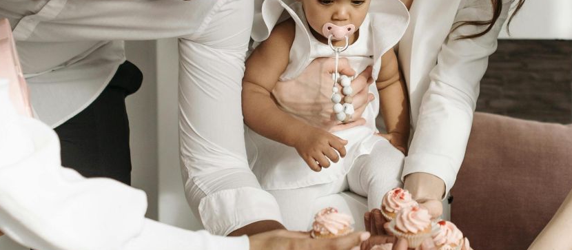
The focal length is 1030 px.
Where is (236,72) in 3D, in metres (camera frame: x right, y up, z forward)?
(-0.09, 0.09, 1.86)

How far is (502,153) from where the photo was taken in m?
2.33

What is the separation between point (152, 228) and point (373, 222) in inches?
22.5

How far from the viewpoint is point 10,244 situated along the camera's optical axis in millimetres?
3804

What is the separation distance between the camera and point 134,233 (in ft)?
4.36

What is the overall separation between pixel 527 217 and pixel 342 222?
2.39 ft

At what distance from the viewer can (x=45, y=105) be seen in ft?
6.06

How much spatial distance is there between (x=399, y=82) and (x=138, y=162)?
162cm

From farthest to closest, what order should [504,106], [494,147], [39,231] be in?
[504,106] > [494,147] > [39,231]

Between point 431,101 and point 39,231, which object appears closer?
point 39,231

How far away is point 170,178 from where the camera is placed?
332 cm

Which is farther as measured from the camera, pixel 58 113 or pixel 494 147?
pixel 494 147

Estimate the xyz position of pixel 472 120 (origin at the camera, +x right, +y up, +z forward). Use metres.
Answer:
(0.41, 0.01, 2.24)

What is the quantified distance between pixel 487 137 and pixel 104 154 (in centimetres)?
90

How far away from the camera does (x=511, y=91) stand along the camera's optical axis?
146 inches

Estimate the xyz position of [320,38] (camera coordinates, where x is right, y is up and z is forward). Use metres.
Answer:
(0.07, 0.17, 2.04)

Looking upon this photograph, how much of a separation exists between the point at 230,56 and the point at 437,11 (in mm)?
467

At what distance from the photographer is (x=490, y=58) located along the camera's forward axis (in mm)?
3634

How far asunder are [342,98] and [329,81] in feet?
0.16

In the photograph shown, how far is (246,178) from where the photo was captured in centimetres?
186

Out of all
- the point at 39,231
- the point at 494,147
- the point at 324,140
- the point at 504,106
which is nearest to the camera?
the point at 39,231

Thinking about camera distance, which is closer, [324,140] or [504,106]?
[324,140]

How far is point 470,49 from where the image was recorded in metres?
2.07
